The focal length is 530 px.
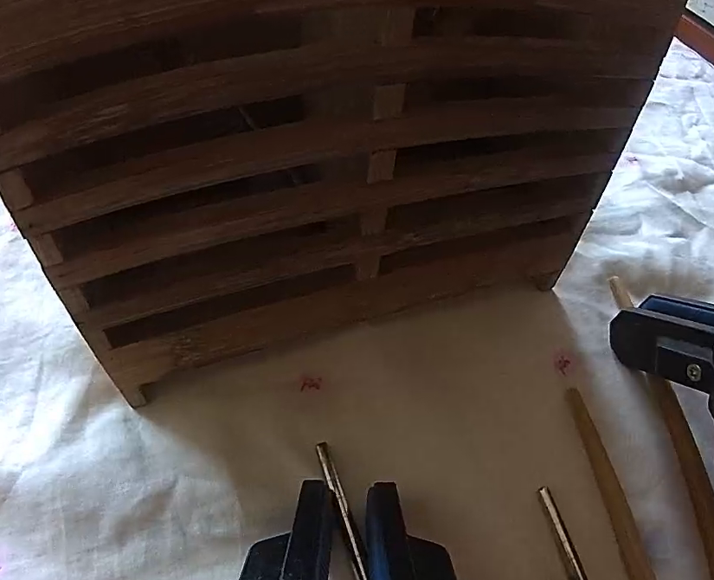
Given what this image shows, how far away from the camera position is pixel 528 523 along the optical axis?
0.120 metres

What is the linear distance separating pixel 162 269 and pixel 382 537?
0.071 m

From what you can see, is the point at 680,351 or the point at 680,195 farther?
the point at 680,195

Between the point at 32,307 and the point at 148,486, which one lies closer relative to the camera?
the point at 148,486

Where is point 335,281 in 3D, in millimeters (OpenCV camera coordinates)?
(-5, -2, 131)

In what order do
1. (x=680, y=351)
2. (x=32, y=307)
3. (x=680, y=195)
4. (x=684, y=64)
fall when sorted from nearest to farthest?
(x=680, y=351), (x=32, y=307), (x=680, y=195), (x=684, y=64)

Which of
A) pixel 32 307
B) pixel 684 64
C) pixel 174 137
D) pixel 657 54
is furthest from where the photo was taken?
pixel 684 64

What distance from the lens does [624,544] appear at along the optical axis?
116mm

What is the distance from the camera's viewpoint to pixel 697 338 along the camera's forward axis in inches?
5.10

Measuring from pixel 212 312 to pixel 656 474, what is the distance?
130 mm

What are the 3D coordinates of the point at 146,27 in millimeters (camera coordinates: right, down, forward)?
(-30, -39, 67)

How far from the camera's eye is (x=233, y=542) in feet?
0.368

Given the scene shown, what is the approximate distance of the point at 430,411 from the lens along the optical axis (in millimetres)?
139

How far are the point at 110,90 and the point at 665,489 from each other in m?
0.163

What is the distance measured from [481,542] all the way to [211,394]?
0.080m

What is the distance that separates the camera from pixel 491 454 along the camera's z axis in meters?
0.132

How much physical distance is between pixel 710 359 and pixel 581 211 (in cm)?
5.6

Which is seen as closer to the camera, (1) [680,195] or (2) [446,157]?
(2) [446,157]

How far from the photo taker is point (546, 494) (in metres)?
0.124

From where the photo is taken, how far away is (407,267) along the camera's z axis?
0.449ft

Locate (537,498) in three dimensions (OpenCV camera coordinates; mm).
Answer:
(47, 52, 124)

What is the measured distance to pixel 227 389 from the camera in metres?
0.138

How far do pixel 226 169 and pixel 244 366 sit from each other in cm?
6.6
